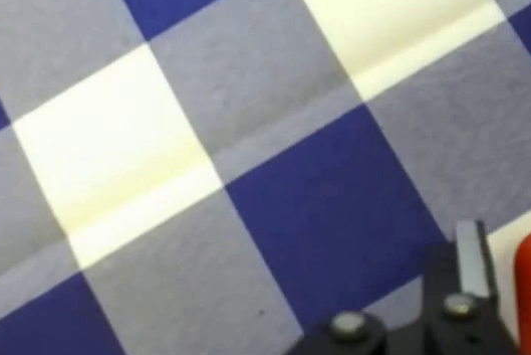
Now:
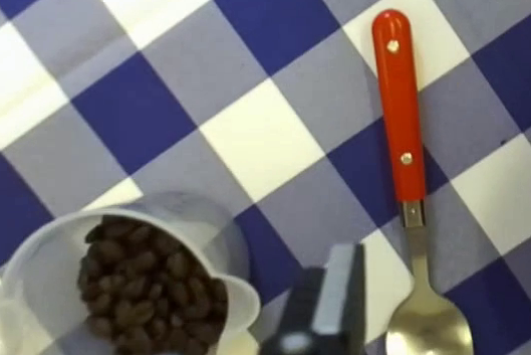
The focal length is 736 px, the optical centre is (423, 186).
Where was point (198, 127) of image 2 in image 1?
out of view
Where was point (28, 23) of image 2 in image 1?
out of view
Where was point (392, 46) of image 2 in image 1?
out of view
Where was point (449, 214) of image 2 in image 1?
out of view
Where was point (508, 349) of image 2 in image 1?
out of view
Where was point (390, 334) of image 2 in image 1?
out of view
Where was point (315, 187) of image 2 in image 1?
out of view
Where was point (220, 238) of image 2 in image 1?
out of view
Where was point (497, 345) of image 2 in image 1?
out of view
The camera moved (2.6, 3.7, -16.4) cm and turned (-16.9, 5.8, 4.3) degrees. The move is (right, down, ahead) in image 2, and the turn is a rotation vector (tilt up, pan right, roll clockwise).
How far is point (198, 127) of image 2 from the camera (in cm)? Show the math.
In image 1: out of view, so can't triangulate
Depth ≈ 34.5 cm
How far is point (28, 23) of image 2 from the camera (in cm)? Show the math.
In image 1: out of view, so can't triangulate
Depth ≈ 33.6 cm
